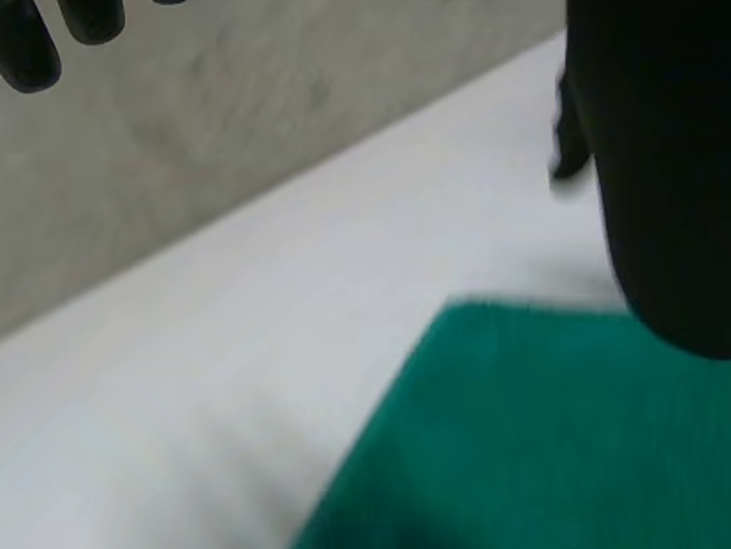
the spot at pixel (141, 446) distance from viewpoint	38.9 centimeters
nearer the camera, the spot at pixel (398, 168) or the spot at pixel (525, 326)	The spot at pixel (525, 326)
the spot at pixel (185, 36) observed depth	65.2 centimeters
